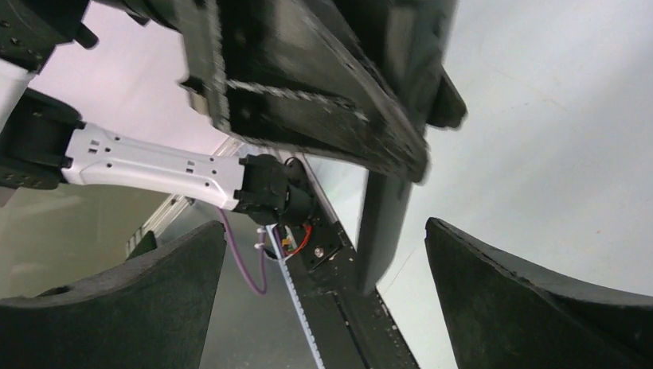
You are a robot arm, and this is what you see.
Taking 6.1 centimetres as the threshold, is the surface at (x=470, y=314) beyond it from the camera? yes
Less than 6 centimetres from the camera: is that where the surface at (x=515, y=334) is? no
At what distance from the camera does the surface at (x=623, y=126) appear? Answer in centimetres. The camera is 35.0 centimetres from the surface at (x=623, y=126).
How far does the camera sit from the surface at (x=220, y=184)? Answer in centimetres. The camera is 43.7 centimetres from the surface at (x=220, y=184).
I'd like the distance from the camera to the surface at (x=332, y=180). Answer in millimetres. 565 millimetres or so.
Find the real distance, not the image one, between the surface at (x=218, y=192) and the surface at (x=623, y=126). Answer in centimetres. Looks like 45.6 centimetres.
